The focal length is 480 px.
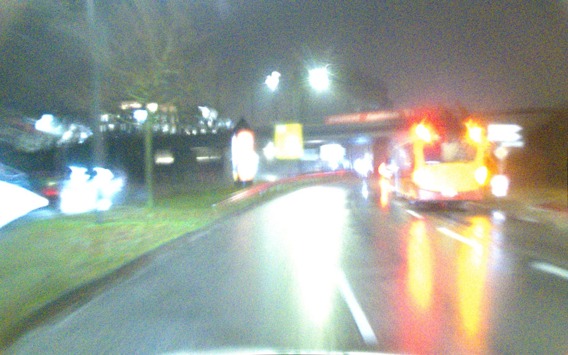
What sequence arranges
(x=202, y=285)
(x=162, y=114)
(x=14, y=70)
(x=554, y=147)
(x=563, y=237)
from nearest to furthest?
(x=202, y=285), (x=14, y=70), (x=563, y=237), (x=162, y=114), (x=554, y=147)

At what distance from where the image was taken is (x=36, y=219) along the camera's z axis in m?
12.8

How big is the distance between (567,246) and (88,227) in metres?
10.8

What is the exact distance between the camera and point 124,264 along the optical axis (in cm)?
713

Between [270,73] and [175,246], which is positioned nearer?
[175,246]

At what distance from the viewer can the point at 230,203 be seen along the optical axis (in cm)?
1875

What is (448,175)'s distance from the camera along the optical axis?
1813 centimetres

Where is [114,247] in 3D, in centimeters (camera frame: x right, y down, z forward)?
(-305, 121, 834)

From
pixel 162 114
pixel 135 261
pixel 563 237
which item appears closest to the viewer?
pixel 135 261

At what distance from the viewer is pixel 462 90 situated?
22004mm

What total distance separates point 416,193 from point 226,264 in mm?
12548

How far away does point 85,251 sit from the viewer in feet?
26.4

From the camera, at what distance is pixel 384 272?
7235mm

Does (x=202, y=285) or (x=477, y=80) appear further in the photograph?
(x=477, y=80)

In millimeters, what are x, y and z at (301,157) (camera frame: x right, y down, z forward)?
(1250, -1576, 45863)

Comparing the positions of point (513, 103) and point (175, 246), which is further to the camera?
point (513, 103)

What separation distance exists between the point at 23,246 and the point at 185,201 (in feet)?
40.3

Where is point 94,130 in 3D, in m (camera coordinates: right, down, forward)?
(-5.05, -1.10, 12.40)

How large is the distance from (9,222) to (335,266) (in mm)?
9108

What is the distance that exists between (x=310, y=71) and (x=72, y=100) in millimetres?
30861

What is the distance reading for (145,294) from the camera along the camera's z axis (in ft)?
19.6

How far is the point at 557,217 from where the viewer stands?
49.7 feet

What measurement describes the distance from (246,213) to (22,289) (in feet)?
36.5
